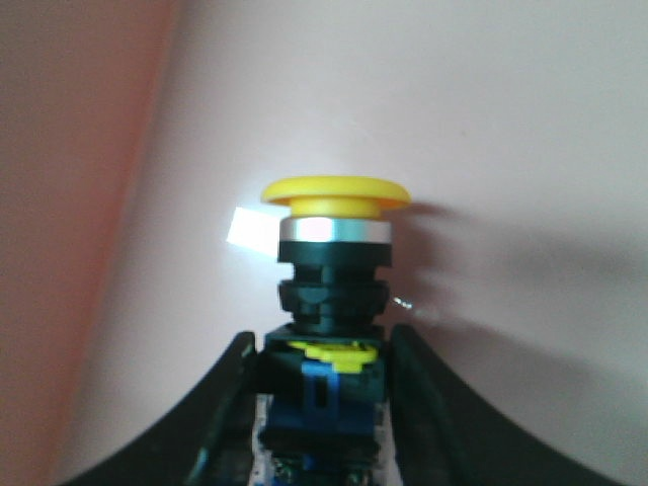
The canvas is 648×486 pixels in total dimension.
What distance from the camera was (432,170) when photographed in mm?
157

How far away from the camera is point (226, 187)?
6.61 inches

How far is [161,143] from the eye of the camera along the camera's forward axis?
0.172m

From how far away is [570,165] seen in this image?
15.0 centimetres

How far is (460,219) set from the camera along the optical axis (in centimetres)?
15.5

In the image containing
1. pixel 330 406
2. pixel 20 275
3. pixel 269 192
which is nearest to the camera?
pixel 330 406

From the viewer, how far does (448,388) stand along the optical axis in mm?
85

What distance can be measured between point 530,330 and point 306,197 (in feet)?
0.276

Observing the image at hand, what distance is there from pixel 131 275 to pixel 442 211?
0.107m

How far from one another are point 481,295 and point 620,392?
0.152ft

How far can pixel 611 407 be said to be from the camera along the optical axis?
0.474 feet

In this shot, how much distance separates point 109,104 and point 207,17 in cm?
4.6

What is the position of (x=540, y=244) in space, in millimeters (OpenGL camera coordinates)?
(66, -4, -150)

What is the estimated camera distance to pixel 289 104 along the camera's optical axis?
0.544 feet

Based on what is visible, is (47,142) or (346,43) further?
(346,43)

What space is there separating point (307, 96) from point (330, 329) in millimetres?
89

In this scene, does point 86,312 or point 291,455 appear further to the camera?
point 86,312

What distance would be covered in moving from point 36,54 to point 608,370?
0.579 feet

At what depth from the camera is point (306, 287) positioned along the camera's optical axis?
0.106 m

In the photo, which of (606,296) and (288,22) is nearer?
(606,296)

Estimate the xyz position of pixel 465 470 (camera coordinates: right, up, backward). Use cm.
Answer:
(1.8, -3.0, -6.4)

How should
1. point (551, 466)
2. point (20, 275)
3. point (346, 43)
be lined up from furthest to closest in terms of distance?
point (346, 43) > point (20, 275) > point (551, 466)

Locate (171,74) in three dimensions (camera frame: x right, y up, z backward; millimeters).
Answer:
(-51, 54, -172)
